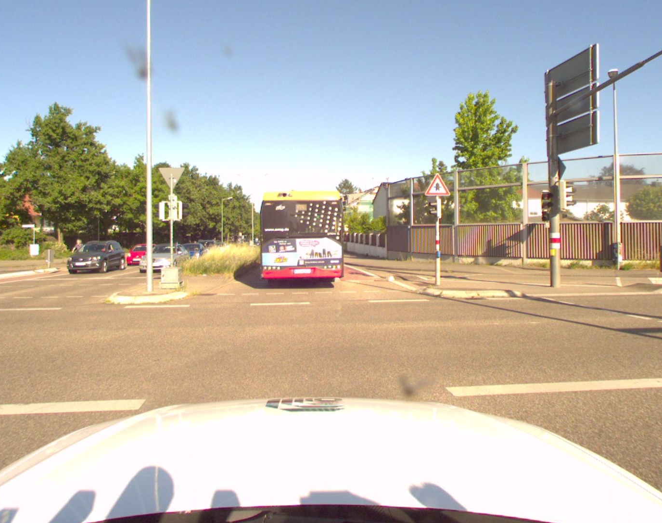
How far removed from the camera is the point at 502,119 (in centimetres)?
2940

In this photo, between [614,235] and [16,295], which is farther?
[614,235]

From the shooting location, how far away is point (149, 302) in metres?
11.6

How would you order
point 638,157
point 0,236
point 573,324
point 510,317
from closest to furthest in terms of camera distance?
point 573,324 < point 510,317 < point 638,157 < point 0,236

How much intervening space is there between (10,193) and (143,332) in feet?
119

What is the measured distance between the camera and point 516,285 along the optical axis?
52.0 feet

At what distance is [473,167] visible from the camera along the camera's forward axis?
29.1m

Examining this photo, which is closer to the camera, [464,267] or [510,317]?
[510,317]

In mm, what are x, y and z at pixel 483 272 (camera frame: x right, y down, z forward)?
(7285, 439, 23405)

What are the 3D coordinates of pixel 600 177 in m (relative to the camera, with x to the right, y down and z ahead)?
(12.65, -4.00, 22.86)

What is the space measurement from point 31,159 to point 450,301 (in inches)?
1624

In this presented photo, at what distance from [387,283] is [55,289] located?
38.5 ft

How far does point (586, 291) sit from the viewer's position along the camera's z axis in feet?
45.3

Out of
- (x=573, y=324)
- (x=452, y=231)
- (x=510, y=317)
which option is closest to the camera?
(x=573, y=324)

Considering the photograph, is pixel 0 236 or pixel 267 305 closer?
pixel 267 305

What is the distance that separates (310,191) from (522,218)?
1539 cm

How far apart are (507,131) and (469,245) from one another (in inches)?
311

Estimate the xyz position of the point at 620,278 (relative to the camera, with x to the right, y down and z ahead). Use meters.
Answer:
(11.06, 0.58, 18.99)

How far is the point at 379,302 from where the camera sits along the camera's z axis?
11507 mm

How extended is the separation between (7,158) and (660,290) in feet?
145

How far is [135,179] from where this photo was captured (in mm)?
49900

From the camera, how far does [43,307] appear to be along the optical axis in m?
11.1

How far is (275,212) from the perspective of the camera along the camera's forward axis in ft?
45.1
